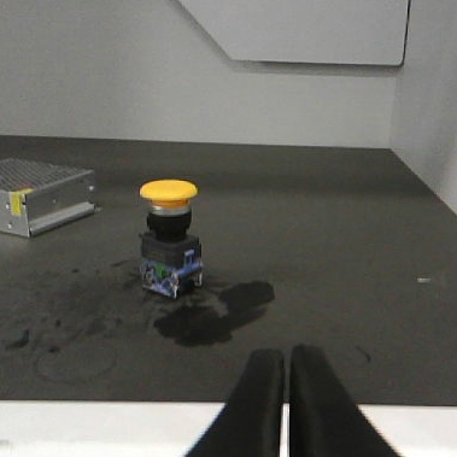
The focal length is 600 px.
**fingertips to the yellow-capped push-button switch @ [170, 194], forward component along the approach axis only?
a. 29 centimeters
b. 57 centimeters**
a. 29 centimeters

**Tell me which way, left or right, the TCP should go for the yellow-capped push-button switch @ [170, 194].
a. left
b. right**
a. left

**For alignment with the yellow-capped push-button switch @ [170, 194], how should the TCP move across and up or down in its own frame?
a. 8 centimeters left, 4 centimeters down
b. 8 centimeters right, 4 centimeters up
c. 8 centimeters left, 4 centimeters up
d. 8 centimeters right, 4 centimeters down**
a. 8 centimeters left, 4 centimeters down

